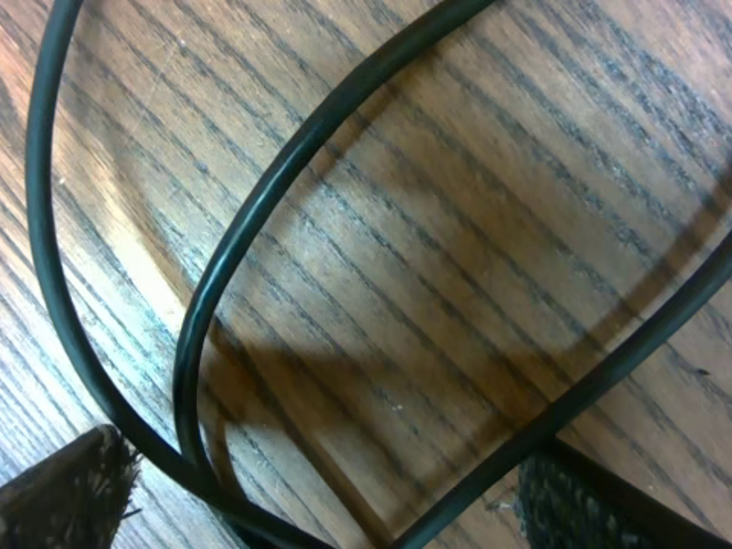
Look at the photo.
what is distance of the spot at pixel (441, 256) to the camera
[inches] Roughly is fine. about 4 in
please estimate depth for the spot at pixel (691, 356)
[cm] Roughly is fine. about 9 cm
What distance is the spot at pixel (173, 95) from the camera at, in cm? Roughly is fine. about 9 cm
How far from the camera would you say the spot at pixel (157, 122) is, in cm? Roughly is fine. about 9 cm
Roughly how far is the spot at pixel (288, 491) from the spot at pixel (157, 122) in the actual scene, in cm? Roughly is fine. about 8 cm
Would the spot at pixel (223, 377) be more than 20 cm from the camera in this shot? no
